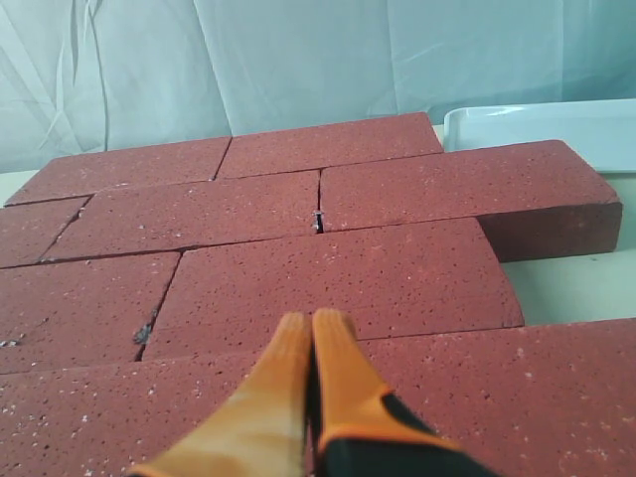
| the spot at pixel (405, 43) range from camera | 656 millimetres |
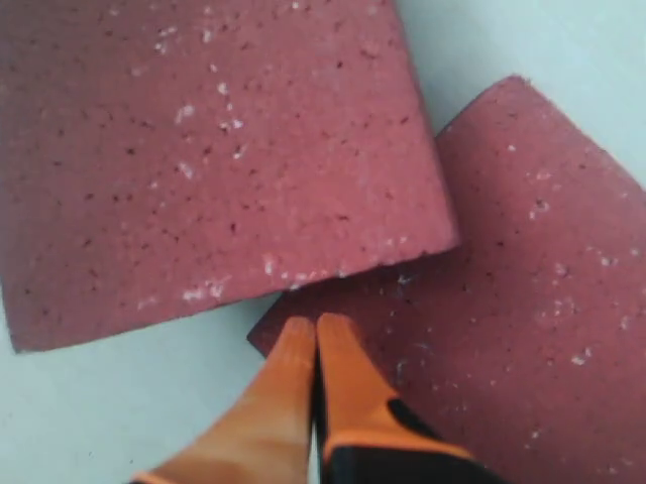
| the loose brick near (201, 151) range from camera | 111 millimetres |
